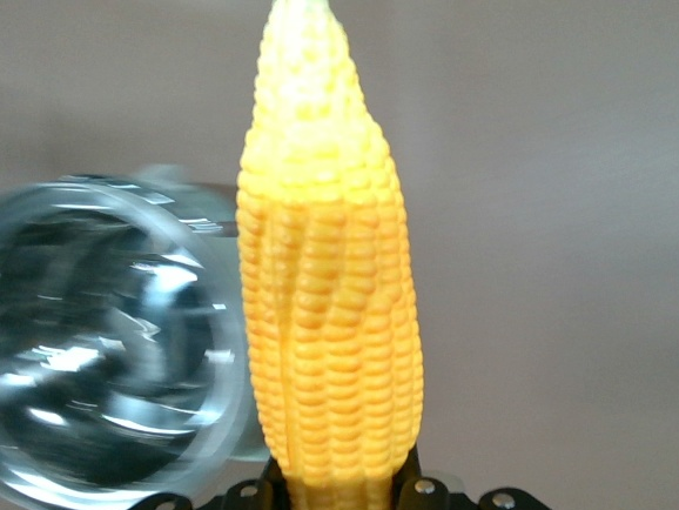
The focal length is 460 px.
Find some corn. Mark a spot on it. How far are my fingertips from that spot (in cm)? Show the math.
Where the fingertips would meet: pixel (348, 449), depth ≈ 16.4 cm
Corn: pixel (322, 220), depth ≈ 9.8 cm
Ahead = object depth - fingertip depth = 9.8 - 16.4 = -6.6 cm
Right of the fingertips ≈ -0.1 cm
Down from the fingertips ≈ -7.3 cm
Straight-line distance = sqrt(ahead^2 + right^2 + down^2) = sqrt((-6.6)^2 + (-0.1)^2 + (-7.3)^2) = 9.8 cm
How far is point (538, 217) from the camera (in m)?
0.390
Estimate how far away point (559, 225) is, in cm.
38.9
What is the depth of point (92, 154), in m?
0.423
